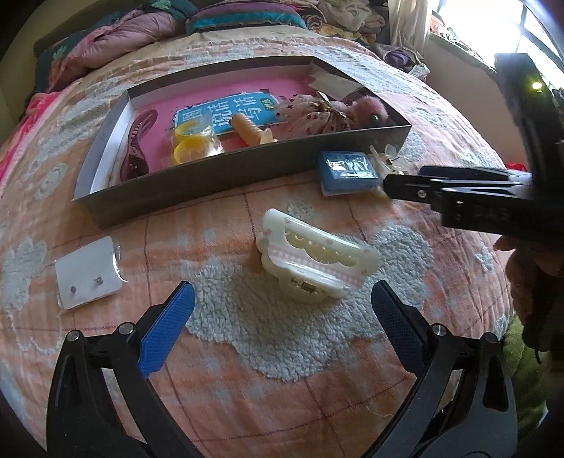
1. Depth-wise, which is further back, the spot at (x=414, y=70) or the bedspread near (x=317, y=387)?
the spot at (x=414, y=70)
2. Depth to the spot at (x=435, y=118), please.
270mm
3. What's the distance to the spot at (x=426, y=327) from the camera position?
65mm
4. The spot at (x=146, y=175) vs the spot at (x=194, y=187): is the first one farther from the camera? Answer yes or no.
no
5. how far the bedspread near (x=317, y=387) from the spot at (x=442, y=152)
290mm
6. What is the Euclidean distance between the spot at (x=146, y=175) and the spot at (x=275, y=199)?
92mm
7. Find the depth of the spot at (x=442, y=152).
214mm
